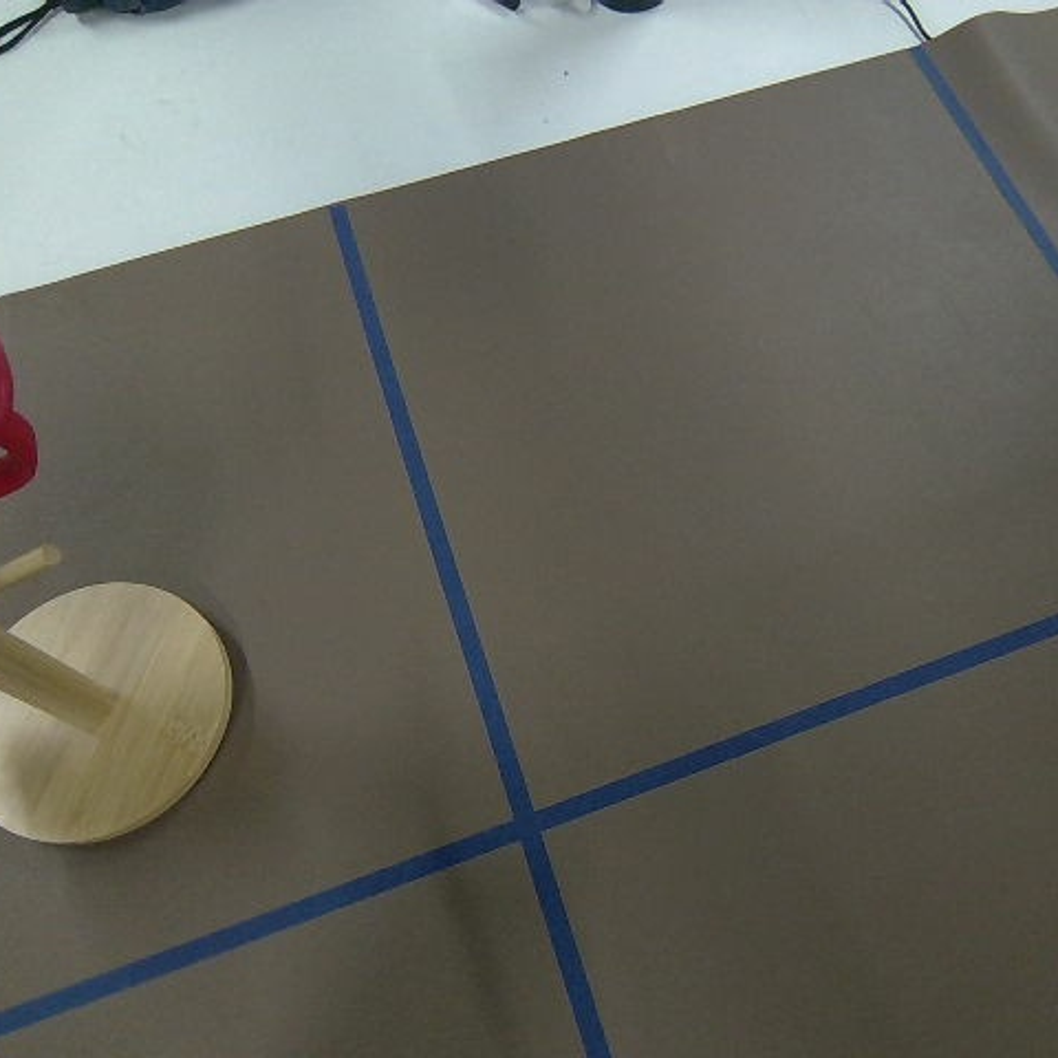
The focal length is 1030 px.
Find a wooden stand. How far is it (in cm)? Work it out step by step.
Position in the image: (117, 666)
Edge pixels: (100, 585), (100, 840)
Size in the image = 840 − 585 = 255 px
Physical size ≈ 12.7 cm
Distance = focal length × physical size ÷ size in the image = 1030 × 12.7 ÷ 255 = 51.3 cm
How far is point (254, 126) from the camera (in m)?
0.772
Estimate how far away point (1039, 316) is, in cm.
60.7
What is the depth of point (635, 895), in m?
0.473
